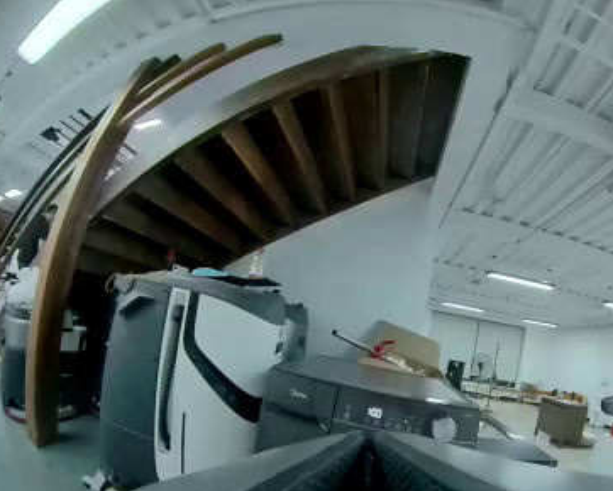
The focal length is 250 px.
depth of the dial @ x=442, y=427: 0.44 meters
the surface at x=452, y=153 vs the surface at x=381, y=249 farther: the surface at x=381, y=249
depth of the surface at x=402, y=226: 2.13 meters
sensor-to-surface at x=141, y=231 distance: 1.54 meters
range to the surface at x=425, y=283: 1.97 meters
